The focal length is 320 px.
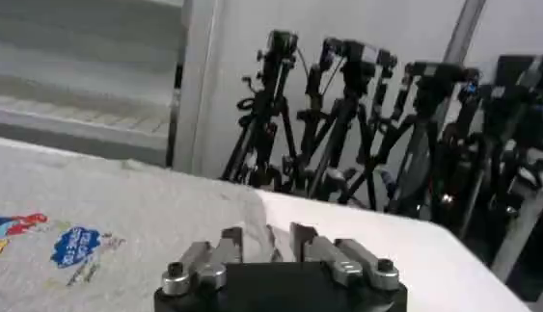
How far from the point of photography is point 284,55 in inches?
32.85

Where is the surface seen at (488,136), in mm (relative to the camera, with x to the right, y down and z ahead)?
(738, -66, 1103)

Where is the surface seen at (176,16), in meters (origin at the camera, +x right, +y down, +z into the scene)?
(-0.327, -0.474, 1.094)

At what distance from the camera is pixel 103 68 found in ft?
3.688

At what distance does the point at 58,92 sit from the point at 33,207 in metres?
0.907

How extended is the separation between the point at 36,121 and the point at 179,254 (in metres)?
0.734

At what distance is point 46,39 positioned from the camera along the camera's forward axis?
108.0 cm

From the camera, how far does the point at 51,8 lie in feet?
3.464

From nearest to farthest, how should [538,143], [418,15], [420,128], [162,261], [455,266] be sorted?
[162,261] → [455,266] → [420,128] → [538,143] → [418,15]

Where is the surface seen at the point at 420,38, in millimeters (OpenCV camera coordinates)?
(665, -525, 1454)

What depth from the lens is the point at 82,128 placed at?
0.808 meters

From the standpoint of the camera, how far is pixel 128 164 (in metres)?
0.468

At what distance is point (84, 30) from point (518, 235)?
1.615m

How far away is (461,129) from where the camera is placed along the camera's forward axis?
967 mm

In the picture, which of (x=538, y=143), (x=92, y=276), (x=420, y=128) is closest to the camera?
(x=92, y=276)

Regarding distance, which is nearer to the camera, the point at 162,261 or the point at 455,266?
the point at 162,261

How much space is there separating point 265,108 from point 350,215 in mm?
498

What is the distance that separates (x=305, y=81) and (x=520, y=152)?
81.1 cm

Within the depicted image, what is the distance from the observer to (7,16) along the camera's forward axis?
1049 millimetres

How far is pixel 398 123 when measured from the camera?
121.7cm

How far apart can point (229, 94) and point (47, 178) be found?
105.2 centimetres

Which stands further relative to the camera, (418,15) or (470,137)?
(418,15)
